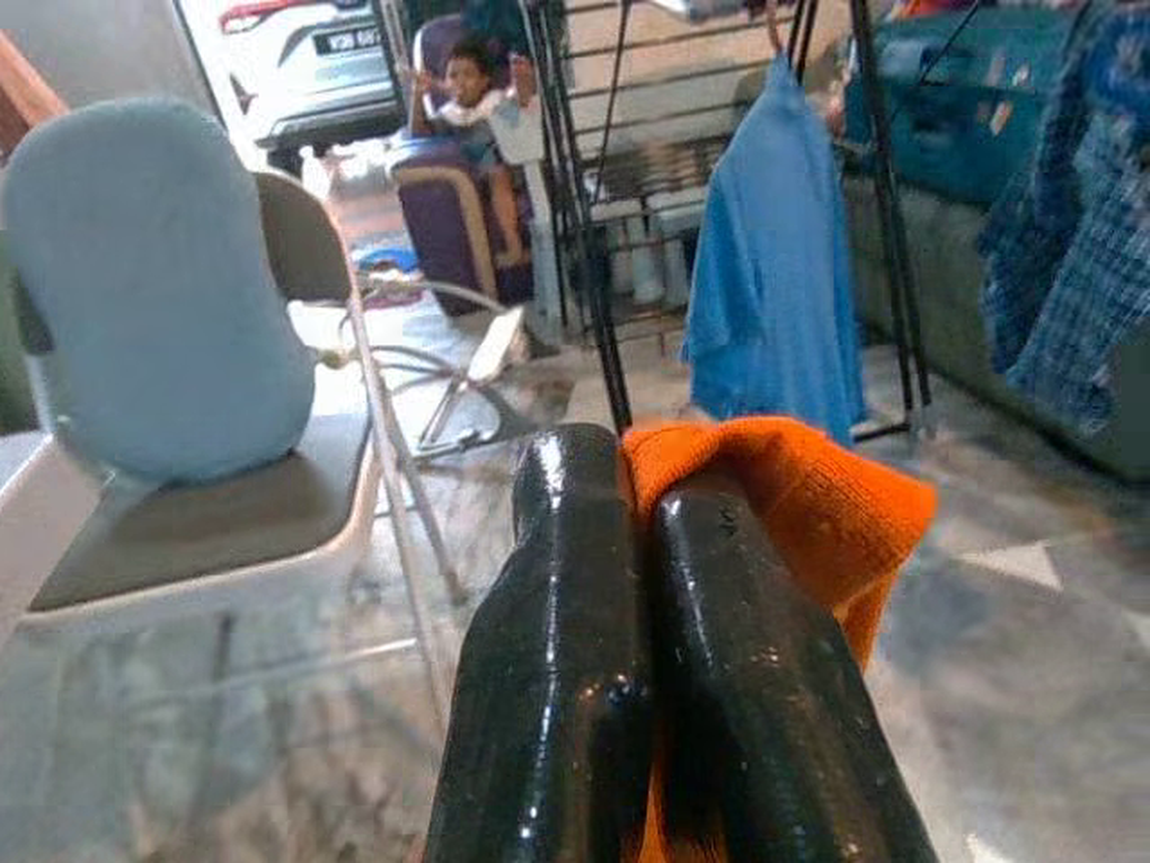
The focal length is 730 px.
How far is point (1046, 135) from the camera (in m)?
0.777
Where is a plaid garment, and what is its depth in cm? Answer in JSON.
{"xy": [1064, 243], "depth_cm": 79.2}
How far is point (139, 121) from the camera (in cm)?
82.7
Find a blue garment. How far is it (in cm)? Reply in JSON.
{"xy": [773, 333], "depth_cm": 69.4}
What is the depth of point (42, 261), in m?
0.836
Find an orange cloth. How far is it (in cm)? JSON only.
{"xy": [845, 516], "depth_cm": 8.8}
